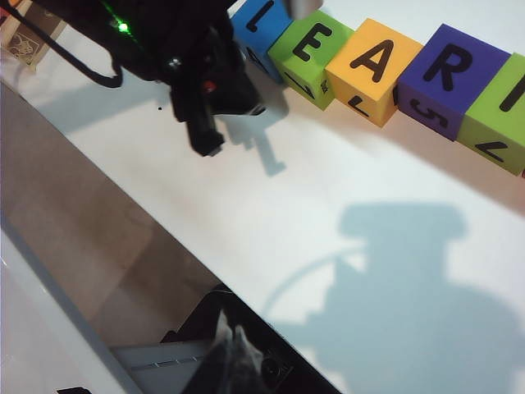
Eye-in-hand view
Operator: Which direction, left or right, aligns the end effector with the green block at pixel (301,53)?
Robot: right
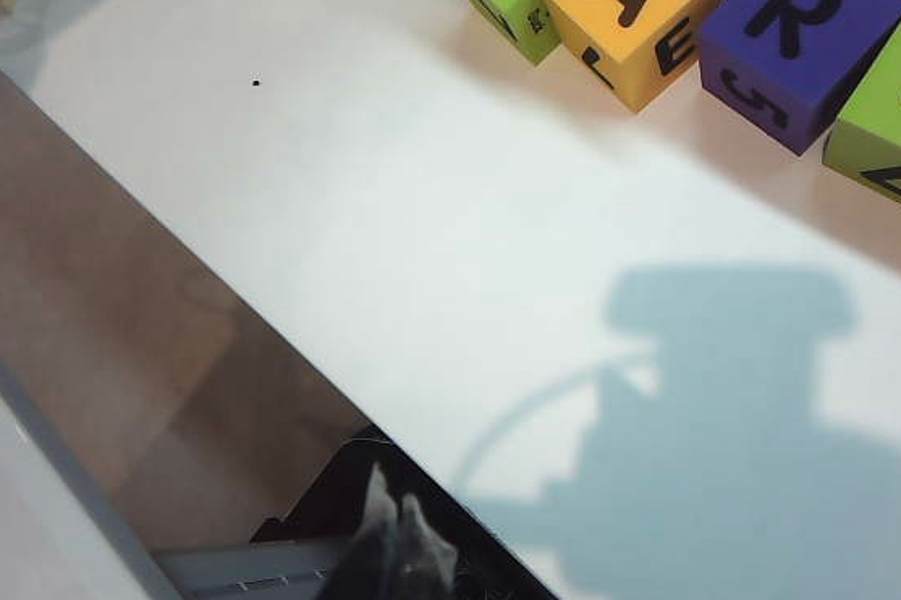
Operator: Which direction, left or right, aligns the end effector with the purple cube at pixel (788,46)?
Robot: right
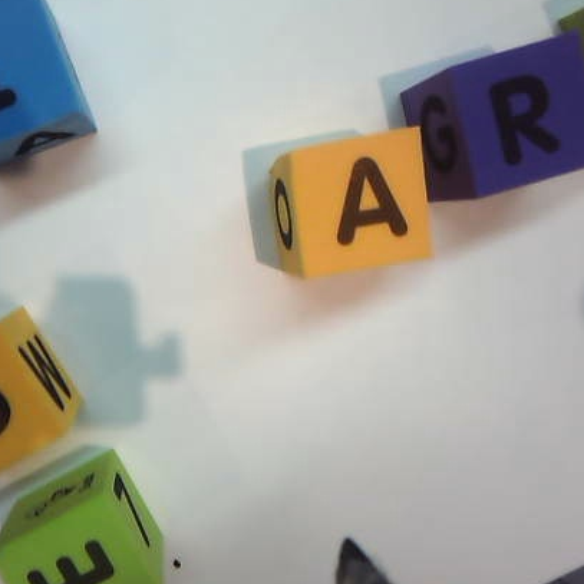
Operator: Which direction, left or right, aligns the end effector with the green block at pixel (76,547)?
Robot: left
